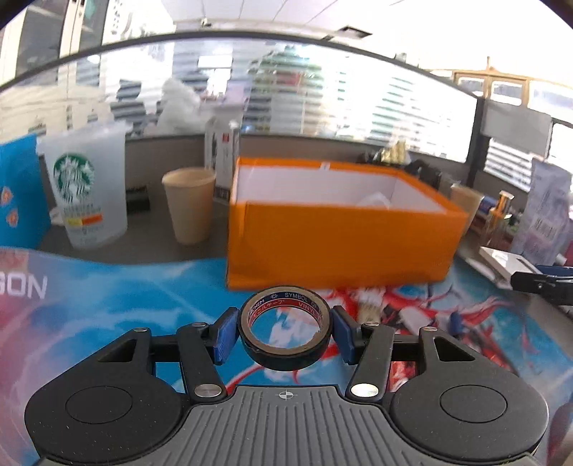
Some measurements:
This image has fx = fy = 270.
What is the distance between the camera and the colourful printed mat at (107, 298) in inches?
9.6 in.
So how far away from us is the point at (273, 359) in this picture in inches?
4.7 in.
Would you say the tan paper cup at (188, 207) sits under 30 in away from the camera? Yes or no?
Yes.
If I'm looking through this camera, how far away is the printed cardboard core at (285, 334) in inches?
9.4 in.
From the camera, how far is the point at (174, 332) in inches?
8.8 in.
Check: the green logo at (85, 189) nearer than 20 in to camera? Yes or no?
Yes.
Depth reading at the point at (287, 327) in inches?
9.8 in.
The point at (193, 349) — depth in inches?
3.2 in.
